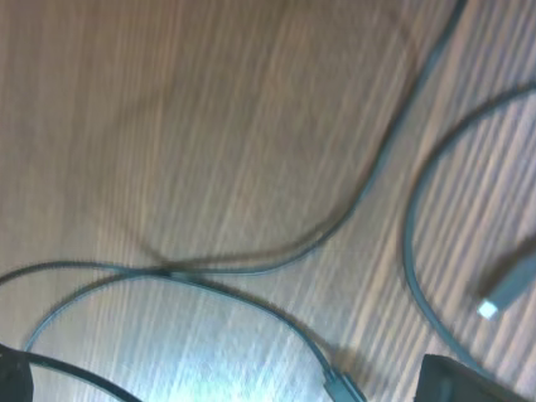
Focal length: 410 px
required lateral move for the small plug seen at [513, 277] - Right
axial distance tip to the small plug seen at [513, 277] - 0.078 meters
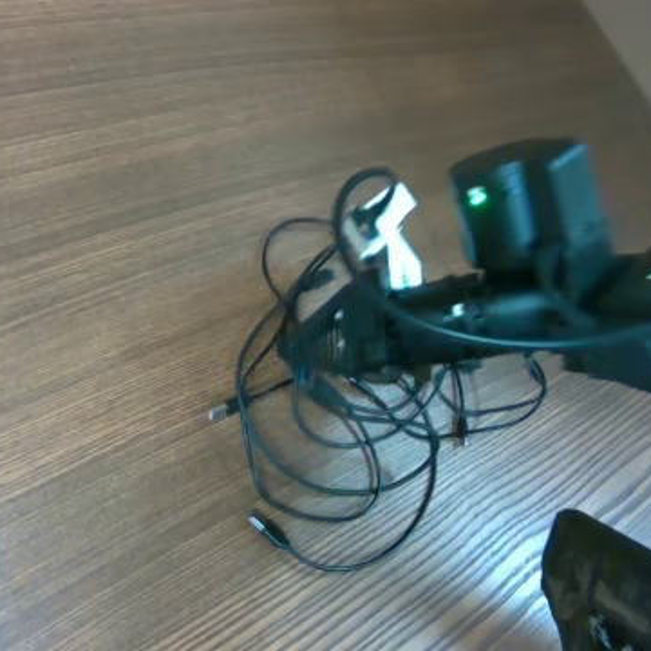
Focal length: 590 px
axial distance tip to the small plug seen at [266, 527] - 0.244 meters
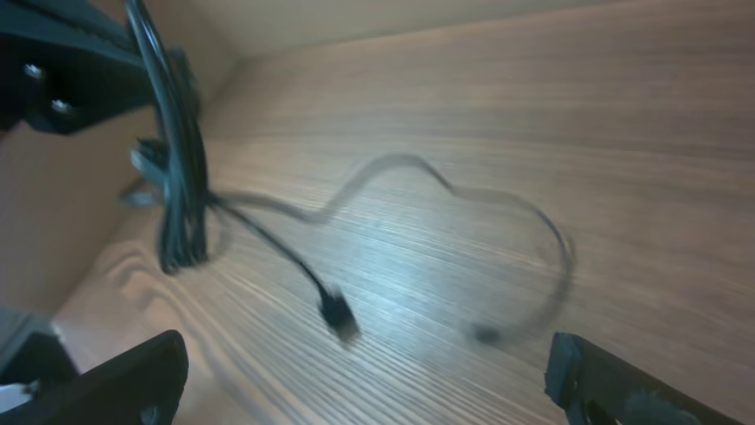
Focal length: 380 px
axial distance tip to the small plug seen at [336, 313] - 0.296 meters
